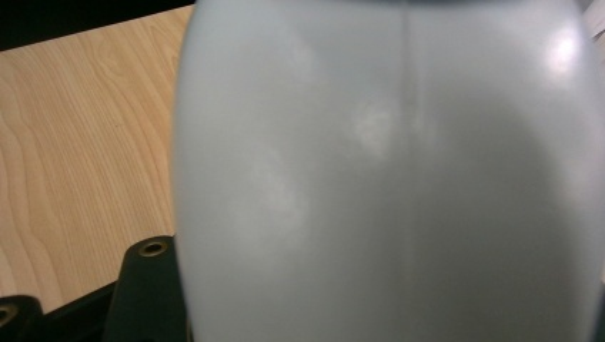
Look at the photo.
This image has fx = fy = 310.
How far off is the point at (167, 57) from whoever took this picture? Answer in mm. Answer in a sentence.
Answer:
The point at (167, 57) sits 363 millimetres from the camera.
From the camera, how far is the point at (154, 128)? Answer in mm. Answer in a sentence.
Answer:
The point at (154, 128) appears at a camera distance of 299 millimetres.
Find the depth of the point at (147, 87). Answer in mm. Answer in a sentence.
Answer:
Looking through the camera, the point at (147, 87) is about 331 millimetres away.
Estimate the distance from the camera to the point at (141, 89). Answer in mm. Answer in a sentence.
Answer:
The point at (141, 89) has a depth from the camera of 329 millimetres.
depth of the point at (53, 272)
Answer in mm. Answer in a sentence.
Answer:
In this image, the depth of the point at (53, 272) is roughly 217 millimetres.
